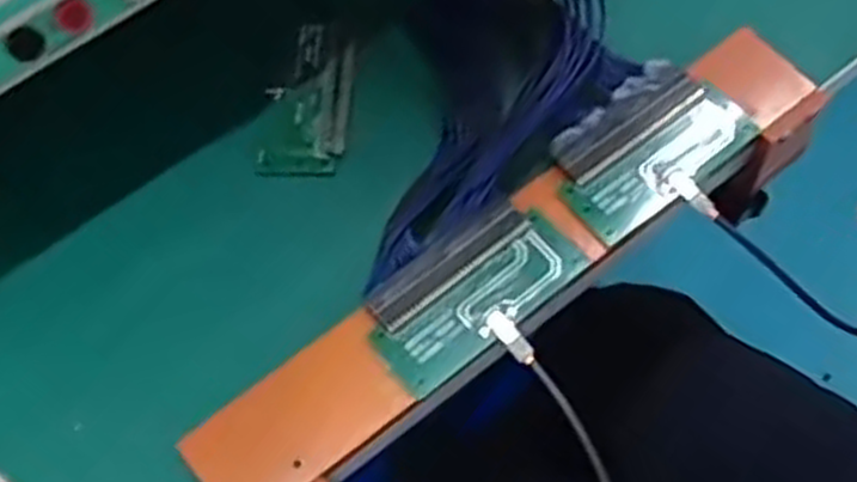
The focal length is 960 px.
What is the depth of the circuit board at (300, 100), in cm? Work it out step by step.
Edge pixels: (323, 23), (296, 176)
Real span ≈ 7.7 cm
Apparent span = √((323 − 296)² + (176 − 23)²) = 155 px
Distance = focal length × real span ÷ apparent span = 960 × 7.7 ÷ 155 = 47.7 cm
